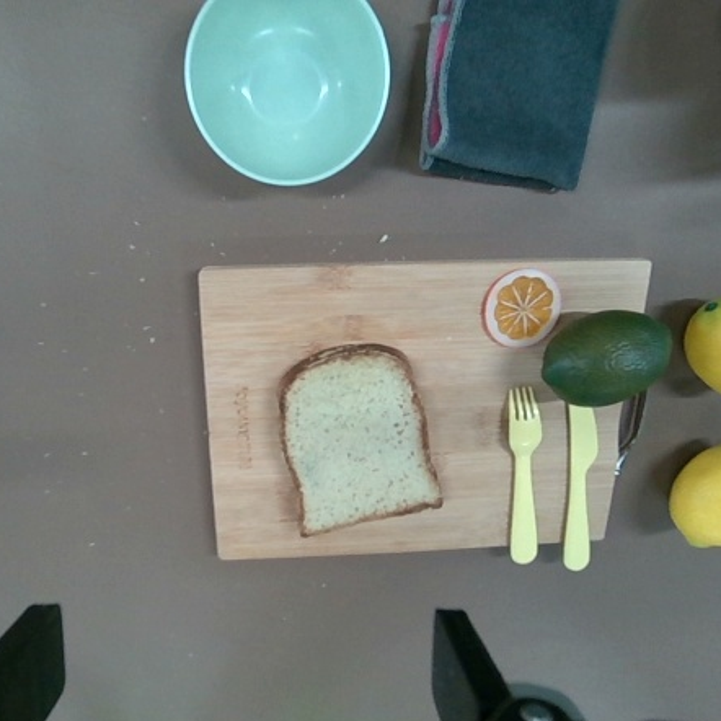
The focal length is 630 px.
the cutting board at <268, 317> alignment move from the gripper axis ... left by 0.6 cm and up by 8.1 cm
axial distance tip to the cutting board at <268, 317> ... 30.2 cm
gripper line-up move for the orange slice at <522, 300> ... right by 17.7 cm and up by 9.3 cm
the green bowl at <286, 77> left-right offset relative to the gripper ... right by 0.7 cm
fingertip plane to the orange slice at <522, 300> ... 30.2 cm
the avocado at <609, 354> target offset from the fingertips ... right by 22.1 cm, up by 5.6 cm and forward by 26.0 cm
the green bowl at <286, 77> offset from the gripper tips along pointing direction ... 26.7 cm
